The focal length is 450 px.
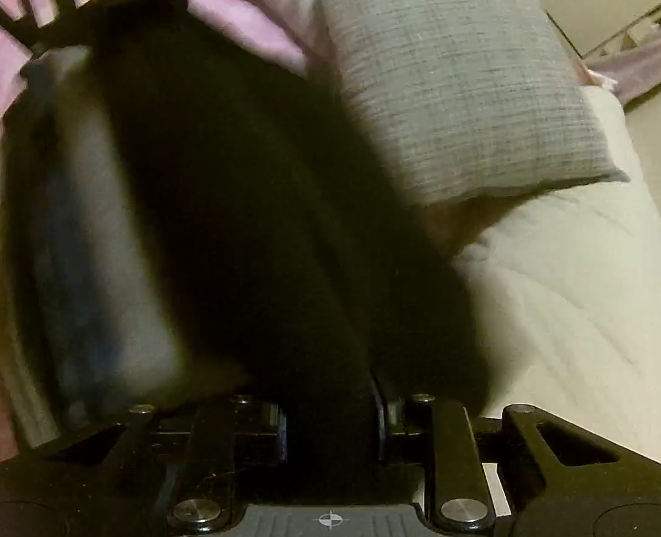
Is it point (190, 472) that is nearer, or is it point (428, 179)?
point (190, 472)

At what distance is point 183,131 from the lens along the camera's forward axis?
0.514 feet

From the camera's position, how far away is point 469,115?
52.0cm

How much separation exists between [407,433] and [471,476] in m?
0.027

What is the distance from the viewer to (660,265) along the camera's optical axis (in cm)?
46.4

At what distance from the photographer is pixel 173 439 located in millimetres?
81

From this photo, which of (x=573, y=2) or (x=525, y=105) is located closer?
(x=525, y=105)

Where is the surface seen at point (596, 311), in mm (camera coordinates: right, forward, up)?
(273, 407, -43)

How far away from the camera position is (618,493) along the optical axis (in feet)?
0.177

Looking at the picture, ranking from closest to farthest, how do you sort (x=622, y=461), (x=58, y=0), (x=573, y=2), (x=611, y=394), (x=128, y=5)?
(x=622, y=461) → (x=58, y=0) → (x=128, y=5) → (x=611, y=394) → (x=573, y=2)

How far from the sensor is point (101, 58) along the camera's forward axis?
0.173m

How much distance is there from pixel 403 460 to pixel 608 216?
0.532 m

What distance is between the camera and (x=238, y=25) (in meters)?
0.654

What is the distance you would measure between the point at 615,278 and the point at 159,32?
0.483 m

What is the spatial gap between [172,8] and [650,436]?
44.8cm

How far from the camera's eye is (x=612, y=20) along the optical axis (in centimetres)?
128.4

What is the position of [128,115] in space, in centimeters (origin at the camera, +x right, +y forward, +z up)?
(-8.3, 16.5, 6.2)

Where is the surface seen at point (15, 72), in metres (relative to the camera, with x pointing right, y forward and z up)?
(-0.354, 0.384, 0.221)

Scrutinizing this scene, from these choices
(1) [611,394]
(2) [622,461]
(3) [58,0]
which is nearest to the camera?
(2) [622,461]

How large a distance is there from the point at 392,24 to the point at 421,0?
0.068 metres

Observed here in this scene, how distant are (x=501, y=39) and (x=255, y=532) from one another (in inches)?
25.73

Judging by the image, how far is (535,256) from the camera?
0.490 metres
